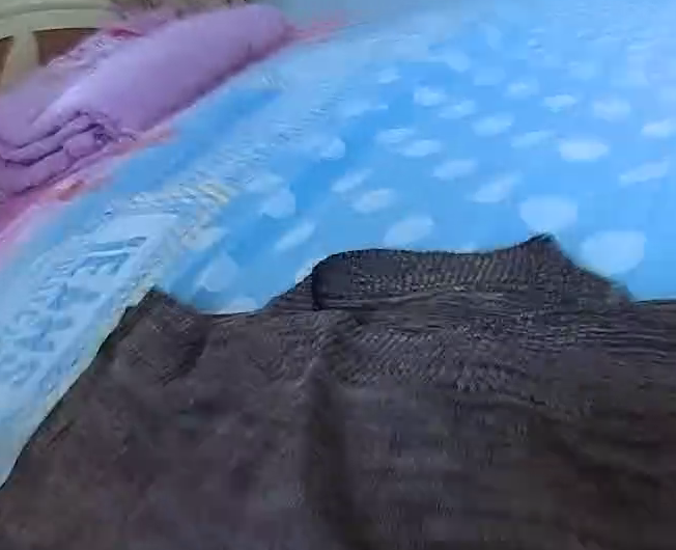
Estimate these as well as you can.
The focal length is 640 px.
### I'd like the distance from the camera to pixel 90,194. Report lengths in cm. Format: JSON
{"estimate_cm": 79.3}

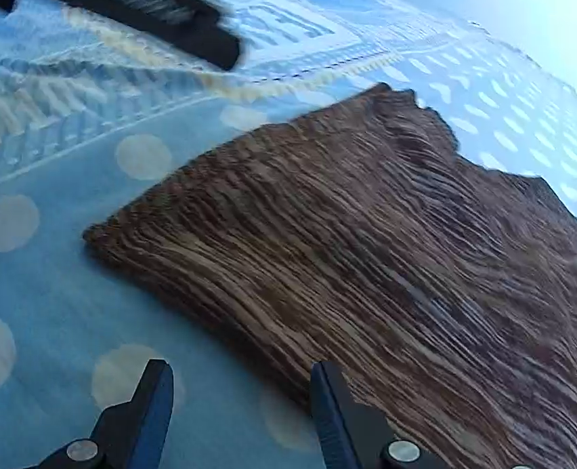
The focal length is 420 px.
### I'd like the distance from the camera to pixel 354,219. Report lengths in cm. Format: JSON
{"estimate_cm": 18.7}

